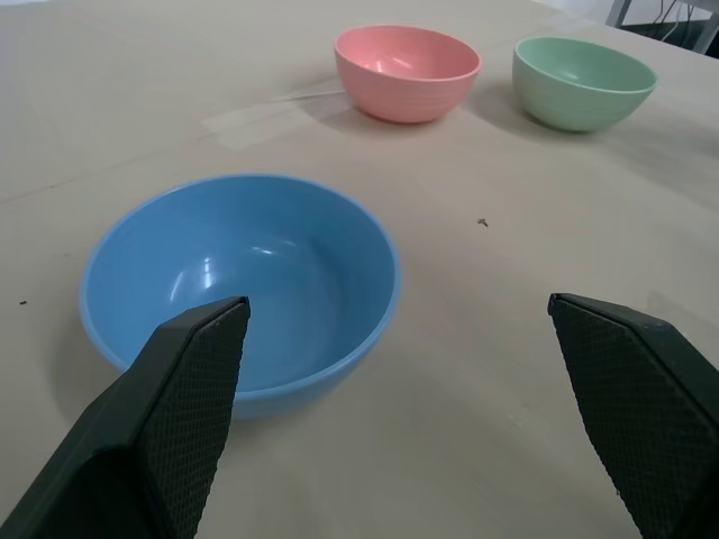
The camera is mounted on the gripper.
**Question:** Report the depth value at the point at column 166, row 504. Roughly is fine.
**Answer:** Somewhere near 6 centimetres.

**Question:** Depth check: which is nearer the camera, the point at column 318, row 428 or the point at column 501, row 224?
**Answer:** It looks like the point at column 318, row 428 is nearer.

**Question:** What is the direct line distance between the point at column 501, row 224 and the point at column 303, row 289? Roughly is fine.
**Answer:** Looks like 15 centimetres.

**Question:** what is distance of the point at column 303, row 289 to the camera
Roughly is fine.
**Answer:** 24 centimetres from the camera.

